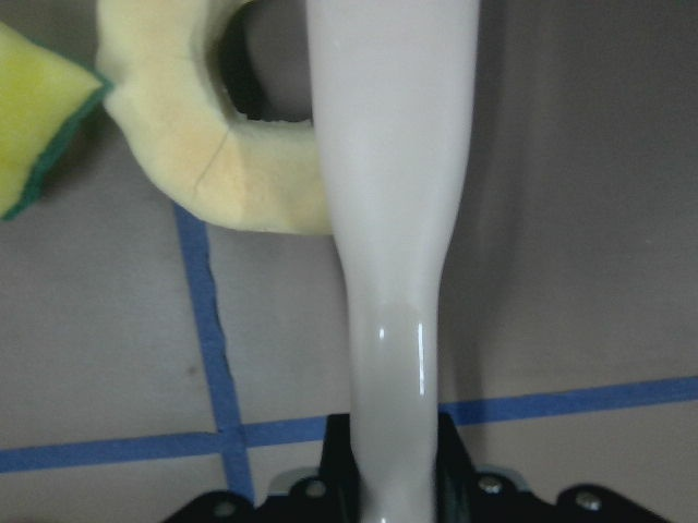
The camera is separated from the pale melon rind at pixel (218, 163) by 0.141 m.
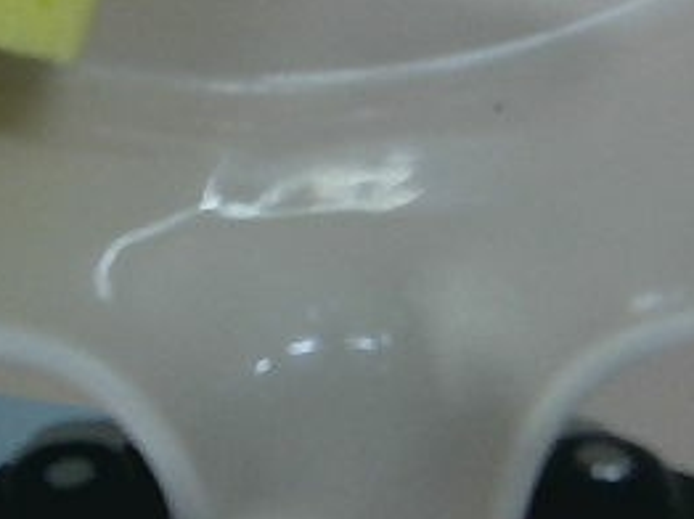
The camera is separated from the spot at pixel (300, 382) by 0.134 m.
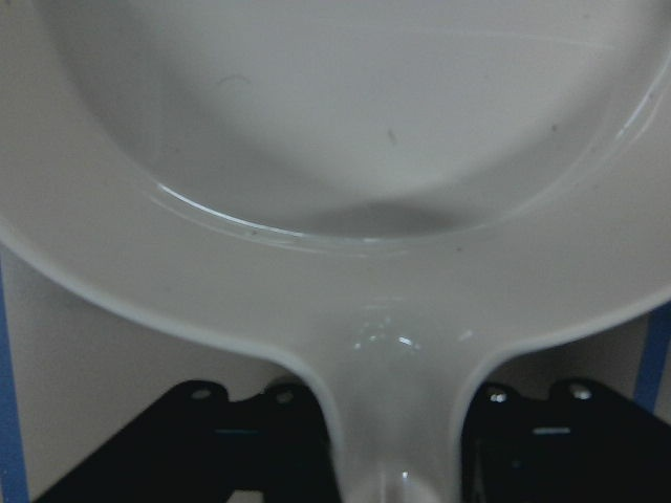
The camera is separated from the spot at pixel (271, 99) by 0.144 m.
